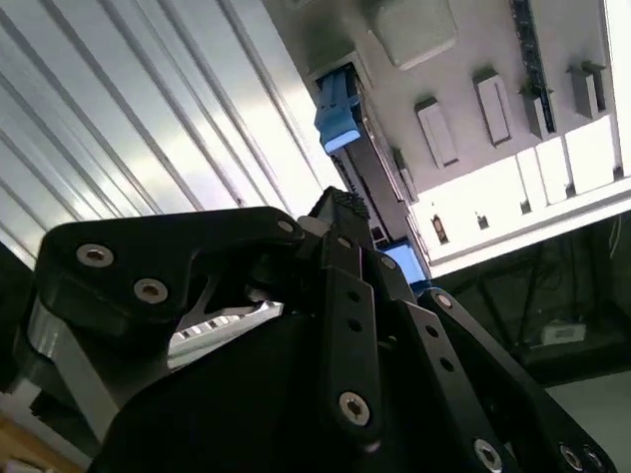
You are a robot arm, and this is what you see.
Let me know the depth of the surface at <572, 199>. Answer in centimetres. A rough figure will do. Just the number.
36
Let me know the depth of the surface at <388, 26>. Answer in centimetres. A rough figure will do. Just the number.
16
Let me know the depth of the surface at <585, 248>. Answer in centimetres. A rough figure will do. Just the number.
136
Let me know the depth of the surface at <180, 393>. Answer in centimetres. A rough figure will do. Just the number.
6
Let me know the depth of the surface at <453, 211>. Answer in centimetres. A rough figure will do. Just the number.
38
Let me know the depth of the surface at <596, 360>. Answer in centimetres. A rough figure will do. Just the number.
163
